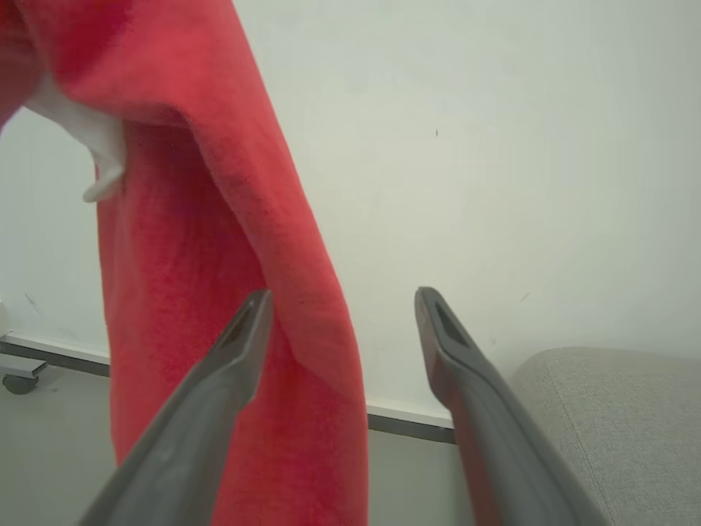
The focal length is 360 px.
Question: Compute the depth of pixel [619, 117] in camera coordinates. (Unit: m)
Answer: 0.47 metres

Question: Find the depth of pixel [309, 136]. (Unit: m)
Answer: 0.56 metres

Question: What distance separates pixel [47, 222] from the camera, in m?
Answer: 0.71 metres

